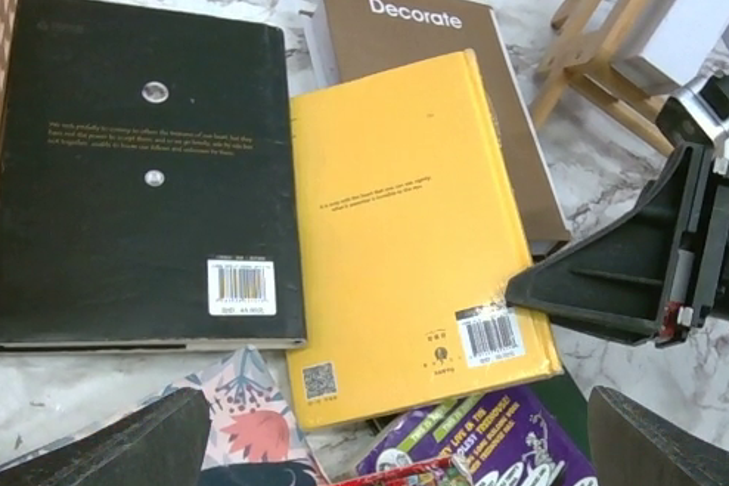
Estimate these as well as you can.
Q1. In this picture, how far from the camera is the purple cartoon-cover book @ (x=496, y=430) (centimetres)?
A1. 38.3

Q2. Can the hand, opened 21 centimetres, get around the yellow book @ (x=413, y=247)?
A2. yep

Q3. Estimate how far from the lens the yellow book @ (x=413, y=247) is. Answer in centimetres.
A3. 36.8

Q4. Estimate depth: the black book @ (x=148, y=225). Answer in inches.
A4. 13.7

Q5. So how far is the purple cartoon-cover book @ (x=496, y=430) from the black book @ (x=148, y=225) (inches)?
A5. 9.0

